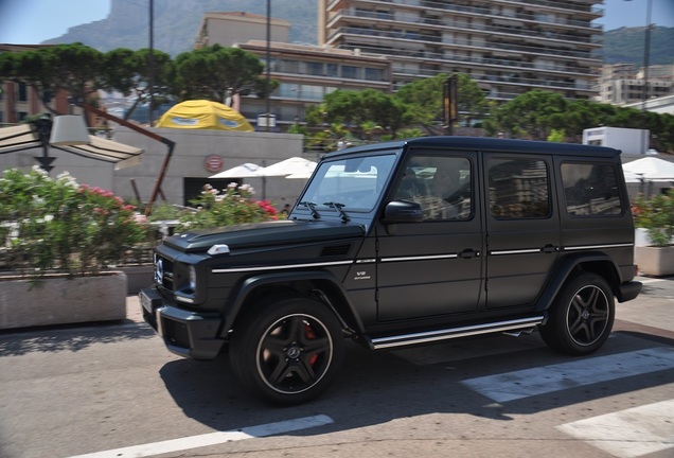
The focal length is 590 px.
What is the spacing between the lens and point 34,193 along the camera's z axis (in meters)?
6.82

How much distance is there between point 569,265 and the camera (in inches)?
218

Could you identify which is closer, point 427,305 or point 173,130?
point 427,305

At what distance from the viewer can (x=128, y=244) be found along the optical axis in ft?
24.1

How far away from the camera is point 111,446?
3.73 meters

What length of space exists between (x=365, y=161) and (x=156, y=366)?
2.67 meters

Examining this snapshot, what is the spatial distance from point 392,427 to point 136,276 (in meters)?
6.09

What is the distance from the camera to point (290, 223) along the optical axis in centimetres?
503

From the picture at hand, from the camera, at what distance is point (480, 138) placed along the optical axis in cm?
524

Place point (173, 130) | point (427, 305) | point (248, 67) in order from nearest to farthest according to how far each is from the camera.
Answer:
point (427, 305) → point (173, 130) → point (248, 67)

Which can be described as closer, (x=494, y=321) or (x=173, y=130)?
(x=494, y=321)

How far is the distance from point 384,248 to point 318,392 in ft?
3.96

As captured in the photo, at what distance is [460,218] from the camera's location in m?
5.07

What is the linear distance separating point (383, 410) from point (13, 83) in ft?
174

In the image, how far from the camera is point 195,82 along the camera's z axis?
183 feet

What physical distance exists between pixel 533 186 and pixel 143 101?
173 feet

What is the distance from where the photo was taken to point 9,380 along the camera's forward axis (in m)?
5.07

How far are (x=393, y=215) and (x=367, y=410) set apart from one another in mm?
1458

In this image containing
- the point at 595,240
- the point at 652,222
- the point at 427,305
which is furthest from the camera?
the point at 652,222

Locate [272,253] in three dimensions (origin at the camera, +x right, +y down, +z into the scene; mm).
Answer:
(-463, 180, 4289)

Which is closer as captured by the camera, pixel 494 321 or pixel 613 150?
pixel 494 321

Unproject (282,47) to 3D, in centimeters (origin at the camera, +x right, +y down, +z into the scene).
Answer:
(-724, -2410, 7869)

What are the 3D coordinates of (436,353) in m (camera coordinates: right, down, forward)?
(0.99, 1.24, 5.93)
